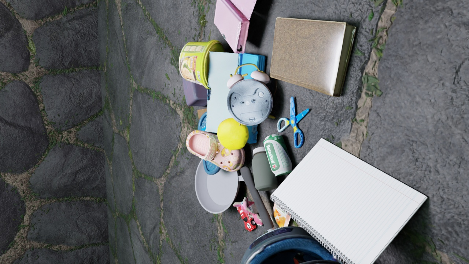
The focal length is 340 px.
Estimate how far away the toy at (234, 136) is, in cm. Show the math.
Opposite edges: (231, 117), (231, 150)
Physical size parallel to the image plane ≈ 9.0 cm
Apparent size = 150 − 117 = 33 px
Distance = focal length × physical size ÷ apparent size = 340 × 9.0 ÷ 33 = 92.7 cm
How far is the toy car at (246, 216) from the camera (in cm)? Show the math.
Opposite edges: (238, 202), (253, 230)
Physical size parallel to the image plane ≈ 9.7 cm
Apparent size = √((253 − 238)² + (230 − 202)²) = 32 px
Distance = focal length × physical size ÷ apparent size = 340 × 9.7 ÷ 32 = 103.1 cm
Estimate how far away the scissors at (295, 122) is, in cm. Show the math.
Opposite edges: (292, 96), (297, 148)
Physical size parallel to the image plane ≈ 12.7 cm
Apparent size = √((297 − 292)² + (148 − 96)²) = 52 px
Distance = focal length × physical size ÷ apparent size = 340 × 12.7 ÷ 52 = 83.0 cm
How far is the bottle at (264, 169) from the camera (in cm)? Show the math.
Opposite edges: (257, 147), (267, 190)
Physical size parallel to the image plane ≈ 11.7 cm
Apparent size = √((267 − 257)² + (190 − 147)²) = 44 px
Distance = focal length × physical size ÷ apparent size = 340 × 11.7 ÷ 44 = 90.4 cm
